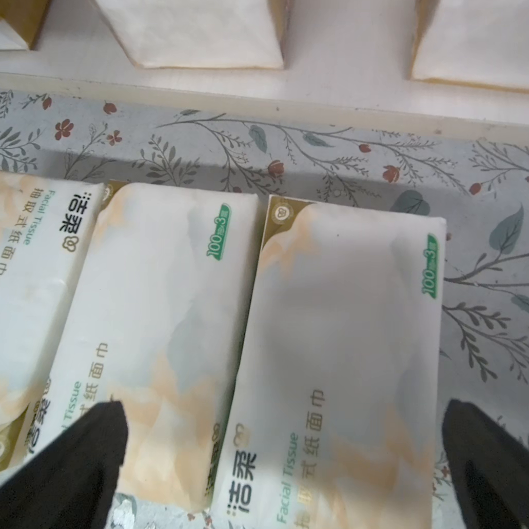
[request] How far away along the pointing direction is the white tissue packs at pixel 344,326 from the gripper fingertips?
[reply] 5.4 cm
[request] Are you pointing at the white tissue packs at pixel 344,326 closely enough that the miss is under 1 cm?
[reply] no
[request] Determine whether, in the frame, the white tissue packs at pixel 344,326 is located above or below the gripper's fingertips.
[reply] above
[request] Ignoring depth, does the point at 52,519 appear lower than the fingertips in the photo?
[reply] yes
